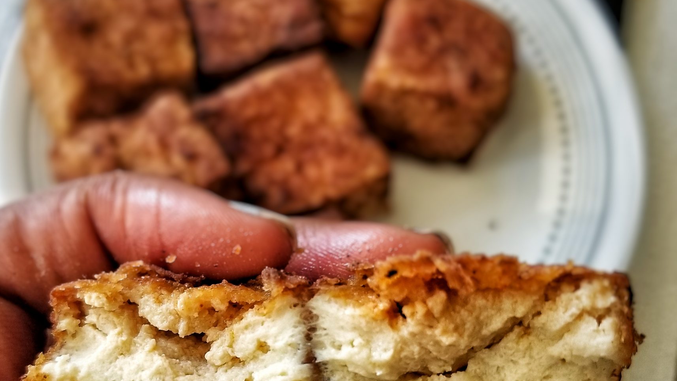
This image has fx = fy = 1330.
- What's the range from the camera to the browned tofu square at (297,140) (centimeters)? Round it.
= 34
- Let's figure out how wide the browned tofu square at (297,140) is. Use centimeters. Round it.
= 4
